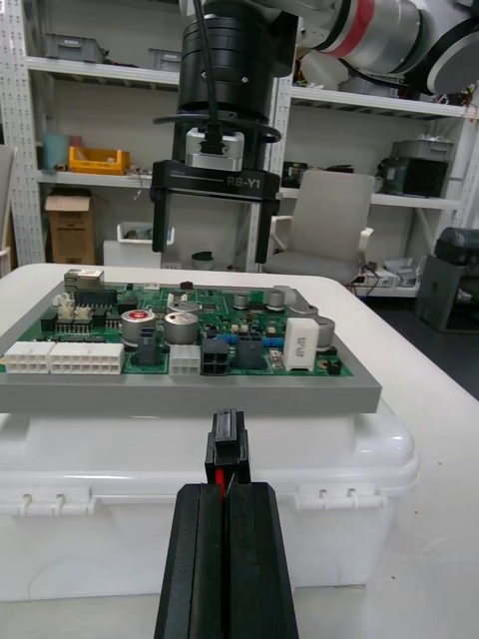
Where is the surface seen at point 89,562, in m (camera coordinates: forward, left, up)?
(0.217, 0.082, -0.137)

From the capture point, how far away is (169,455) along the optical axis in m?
0.192

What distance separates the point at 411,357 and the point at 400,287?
2469 mm

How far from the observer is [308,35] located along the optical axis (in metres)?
0.356

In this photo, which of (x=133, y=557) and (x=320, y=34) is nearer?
(x=133, y=557)

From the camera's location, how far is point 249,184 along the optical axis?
339mm

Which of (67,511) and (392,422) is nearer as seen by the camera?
(67,511)

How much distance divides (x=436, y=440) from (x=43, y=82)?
116.92 inches

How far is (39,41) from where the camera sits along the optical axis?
2.361m

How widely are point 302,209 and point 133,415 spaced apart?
2.308 meters

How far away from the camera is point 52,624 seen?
215mm

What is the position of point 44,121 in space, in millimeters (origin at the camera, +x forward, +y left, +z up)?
(2548, 1261, 1296)

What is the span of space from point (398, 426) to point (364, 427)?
23mm

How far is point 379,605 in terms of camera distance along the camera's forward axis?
0.238 meters

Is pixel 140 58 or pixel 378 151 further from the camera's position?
pixel 378 151

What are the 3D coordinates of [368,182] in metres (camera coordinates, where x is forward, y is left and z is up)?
(2.181, -0.741, 0.761)

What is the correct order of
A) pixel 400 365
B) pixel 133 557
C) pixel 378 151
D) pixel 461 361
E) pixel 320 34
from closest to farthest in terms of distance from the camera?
1. pixel 133 557
2. pixel 320 34
3. pixel 400 365
4. pixel 461 361
5. pixel 378 151

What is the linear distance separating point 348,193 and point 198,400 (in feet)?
7.417

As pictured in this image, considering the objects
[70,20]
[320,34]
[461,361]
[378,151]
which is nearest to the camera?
[320,34]

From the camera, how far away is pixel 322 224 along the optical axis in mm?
2260

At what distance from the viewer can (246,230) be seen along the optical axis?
2801 mm

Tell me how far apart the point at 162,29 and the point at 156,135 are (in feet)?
2.113

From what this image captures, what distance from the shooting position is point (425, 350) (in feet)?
7.320
